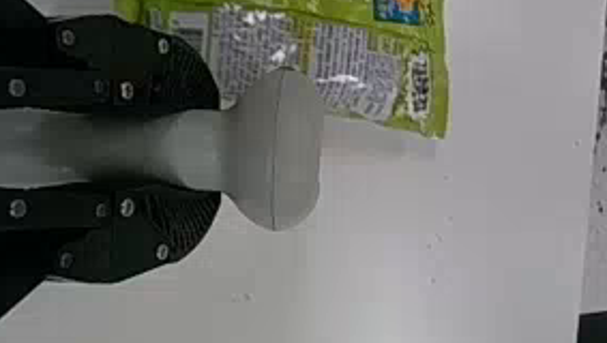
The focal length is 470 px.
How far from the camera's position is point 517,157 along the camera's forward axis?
1.407 ft

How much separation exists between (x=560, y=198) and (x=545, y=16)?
18.9cm

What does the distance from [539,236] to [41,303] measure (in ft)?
1.367

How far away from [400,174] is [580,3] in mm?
293

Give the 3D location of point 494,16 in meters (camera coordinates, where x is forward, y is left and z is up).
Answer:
(0.404, -0.176, 0.144)

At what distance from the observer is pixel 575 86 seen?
457 millimetres

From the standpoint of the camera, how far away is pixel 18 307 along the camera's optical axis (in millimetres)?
279

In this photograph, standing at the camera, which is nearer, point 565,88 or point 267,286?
point 267,286

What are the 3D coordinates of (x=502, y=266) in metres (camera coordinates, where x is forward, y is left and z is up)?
(0.430, -0.191, -0.092)

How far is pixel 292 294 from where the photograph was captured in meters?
0.343

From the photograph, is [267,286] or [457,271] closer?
[267,286]

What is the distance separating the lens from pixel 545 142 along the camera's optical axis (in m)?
0.444

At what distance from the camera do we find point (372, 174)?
1.188 feet

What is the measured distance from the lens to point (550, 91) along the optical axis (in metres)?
0.441

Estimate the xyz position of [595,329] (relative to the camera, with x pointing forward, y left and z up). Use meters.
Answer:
(1.705, -1.134, -0.618)

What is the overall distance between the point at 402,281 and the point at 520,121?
194 mm

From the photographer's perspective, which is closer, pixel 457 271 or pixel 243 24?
pixel 243 24

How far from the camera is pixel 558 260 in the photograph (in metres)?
0.464

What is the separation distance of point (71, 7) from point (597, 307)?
6.600 feet

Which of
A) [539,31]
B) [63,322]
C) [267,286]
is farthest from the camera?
[539,31]

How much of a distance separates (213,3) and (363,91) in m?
0.104

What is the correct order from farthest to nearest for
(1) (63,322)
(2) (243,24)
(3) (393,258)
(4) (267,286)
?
(3) (393,258)
(4) (267,286)
(1) (63,322)
(2) (243,24)

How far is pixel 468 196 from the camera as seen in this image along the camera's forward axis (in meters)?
0.406
